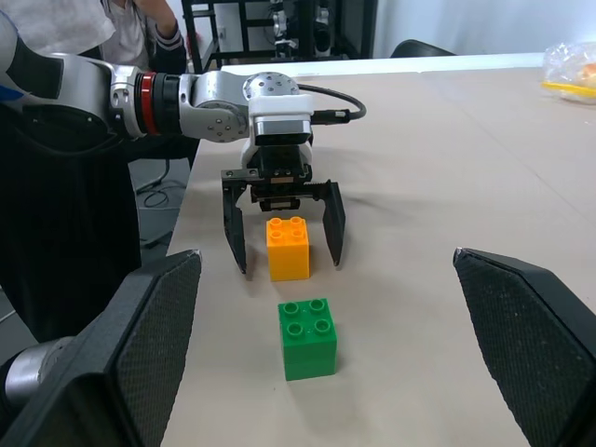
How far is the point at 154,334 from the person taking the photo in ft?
0.22

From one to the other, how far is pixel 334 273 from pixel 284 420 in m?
0.12

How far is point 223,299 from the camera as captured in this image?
27.0cm

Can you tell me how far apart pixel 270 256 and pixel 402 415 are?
0.13 m

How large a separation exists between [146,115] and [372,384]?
284 mm

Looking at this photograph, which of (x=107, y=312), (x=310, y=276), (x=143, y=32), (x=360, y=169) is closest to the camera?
(x=107, y=312)

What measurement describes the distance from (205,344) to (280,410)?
0.07m

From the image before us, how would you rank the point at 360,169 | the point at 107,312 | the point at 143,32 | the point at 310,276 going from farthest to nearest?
the point at 143,32
the point at 360,169
the point at 310,276
the point at 107,312

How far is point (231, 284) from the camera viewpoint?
0.28 meters

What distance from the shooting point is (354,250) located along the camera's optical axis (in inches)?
12.11

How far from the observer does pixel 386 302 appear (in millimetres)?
262

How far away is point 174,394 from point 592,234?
1.249 feet

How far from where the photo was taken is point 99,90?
315 mm

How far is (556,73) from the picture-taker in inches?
22.52

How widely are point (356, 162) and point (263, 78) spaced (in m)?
0.15

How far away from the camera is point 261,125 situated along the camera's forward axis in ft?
0.84

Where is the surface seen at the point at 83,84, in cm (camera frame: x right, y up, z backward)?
(-17.6, 11.7, -30.6)

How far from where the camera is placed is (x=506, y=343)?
0.255 ft

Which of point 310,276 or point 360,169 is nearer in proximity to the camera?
point 310,276

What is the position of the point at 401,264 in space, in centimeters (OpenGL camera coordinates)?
(8.7, -3.3, -29.3)

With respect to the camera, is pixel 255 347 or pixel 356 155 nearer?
pixel 255 347

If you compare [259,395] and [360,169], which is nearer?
[259,395]

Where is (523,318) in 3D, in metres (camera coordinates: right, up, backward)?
(0.046, -0.019, -0.072)
